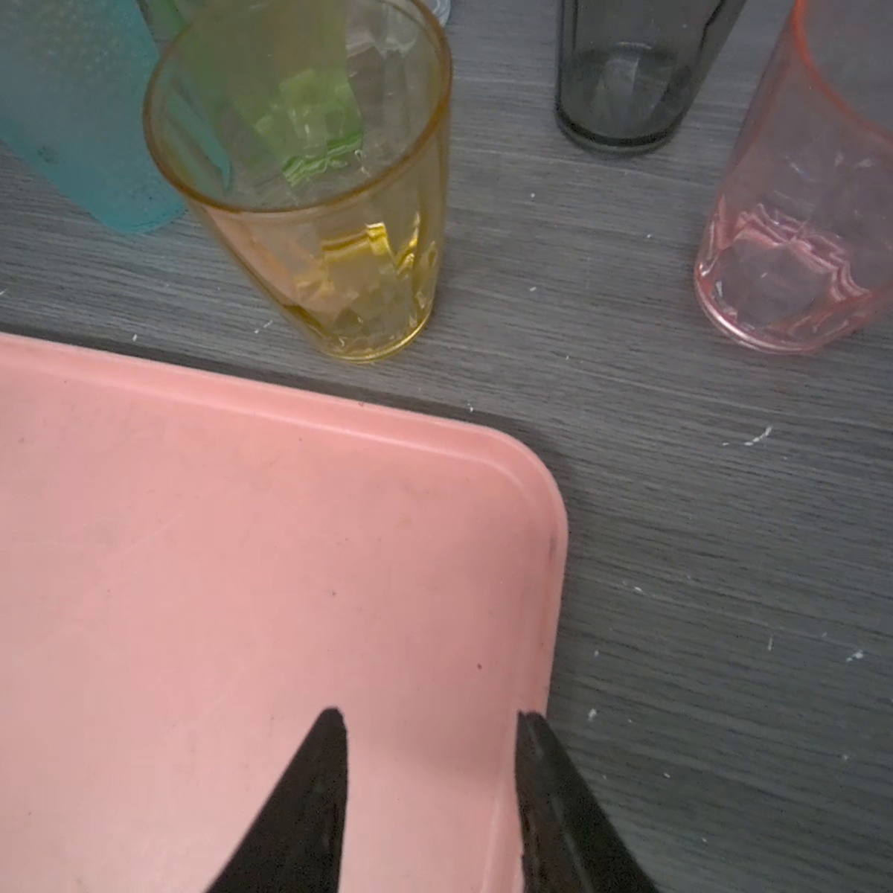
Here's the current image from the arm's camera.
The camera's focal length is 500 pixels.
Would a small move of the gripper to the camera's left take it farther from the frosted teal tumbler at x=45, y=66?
No.
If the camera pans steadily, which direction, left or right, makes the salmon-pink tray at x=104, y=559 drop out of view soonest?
Right.
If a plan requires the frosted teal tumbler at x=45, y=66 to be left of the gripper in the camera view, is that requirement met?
Yes.
